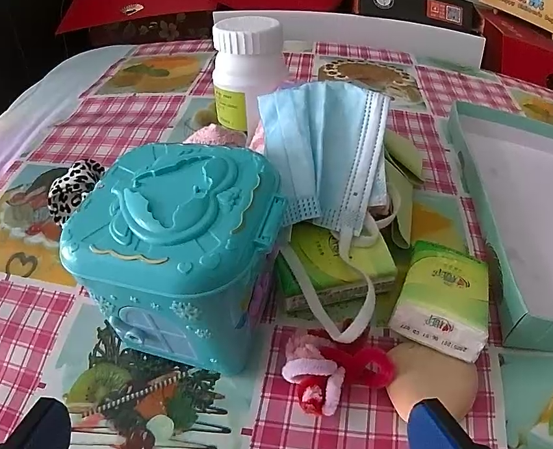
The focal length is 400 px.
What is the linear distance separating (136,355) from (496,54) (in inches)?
25.77

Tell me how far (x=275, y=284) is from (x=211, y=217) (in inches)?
3.27

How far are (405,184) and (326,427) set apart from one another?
0.169m

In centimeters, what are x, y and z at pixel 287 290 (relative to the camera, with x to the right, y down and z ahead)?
(0.6, 3.3, 19.8)

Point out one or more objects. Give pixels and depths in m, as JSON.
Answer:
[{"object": "teal plastic box", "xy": [173, 244], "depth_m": 0.132}, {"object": "beige sponge", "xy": [433, 386], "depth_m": 0.160}, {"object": "blue face mask", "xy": [326, 153], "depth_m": 0.216}, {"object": "white bottle", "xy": [249, 68], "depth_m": 0.268}, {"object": "shallow teal tray", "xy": [518, 321], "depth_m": 0.173}, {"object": "leopard scrunchie", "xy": [69, 188], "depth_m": 0.229}]

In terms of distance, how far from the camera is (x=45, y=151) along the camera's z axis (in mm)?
322

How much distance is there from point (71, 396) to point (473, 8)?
2.177 feet

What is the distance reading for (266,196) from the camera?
0.505ft

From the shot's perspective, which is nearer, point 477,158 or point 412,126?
point 477,158

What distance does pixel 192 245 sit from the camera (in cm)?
13.1

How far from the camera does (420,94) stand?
0.395 metres

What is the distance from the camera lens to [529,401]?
0.541 feet

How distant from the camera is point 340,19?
514mm

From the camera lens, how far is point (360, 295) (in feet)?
0.693

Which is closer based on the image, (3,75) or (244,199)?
(244,199)

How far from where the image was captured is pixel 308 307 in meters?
0.207

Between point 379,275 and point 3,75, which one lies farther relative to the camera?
point 3,75

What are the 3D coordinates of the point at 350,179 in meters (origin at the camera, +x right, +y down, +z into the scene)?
(0.040, -0.025, 0.212)
